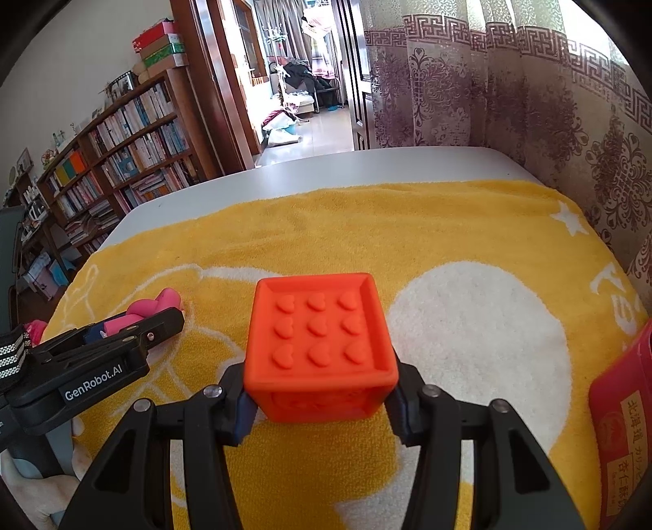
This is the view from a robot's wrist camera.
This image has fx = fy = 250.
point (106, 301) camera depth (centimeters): 21.5
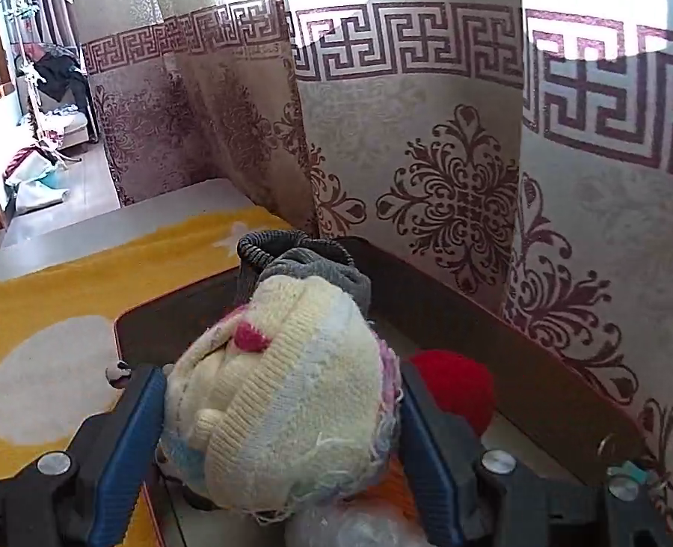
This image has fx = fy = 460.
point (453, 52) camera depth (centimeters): 26.9
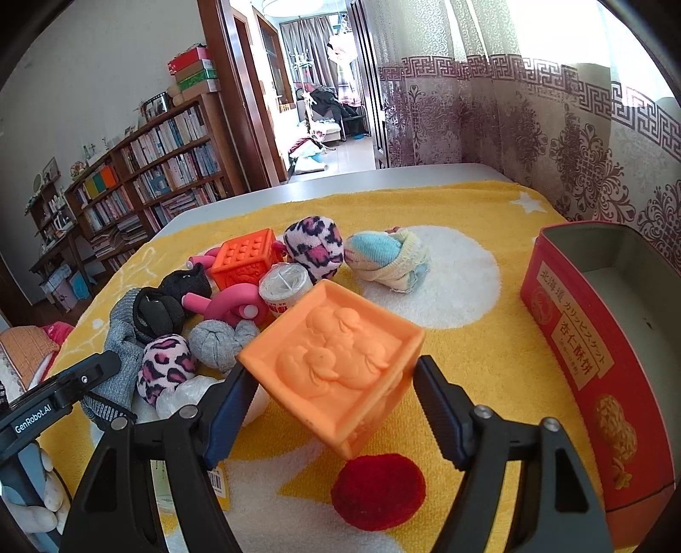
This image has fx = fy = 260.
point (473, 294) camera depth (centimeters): 19.5
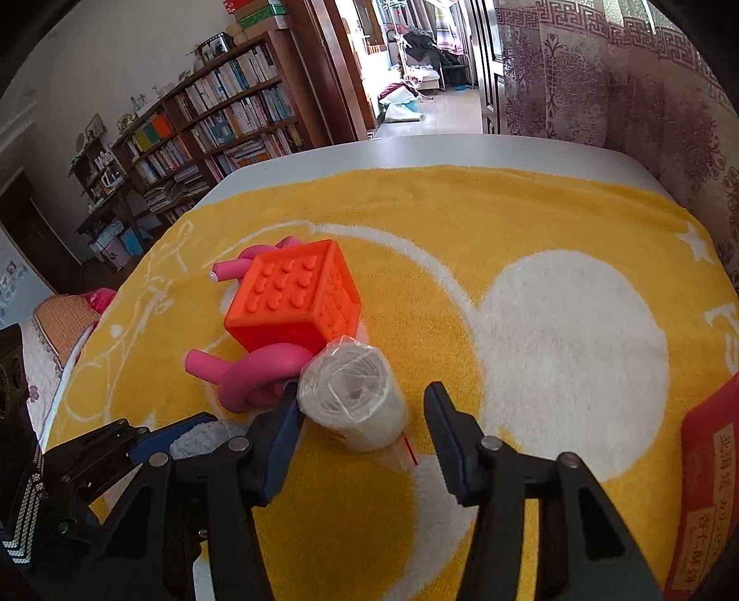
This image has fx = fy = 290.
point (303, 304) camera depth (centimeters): 12.4
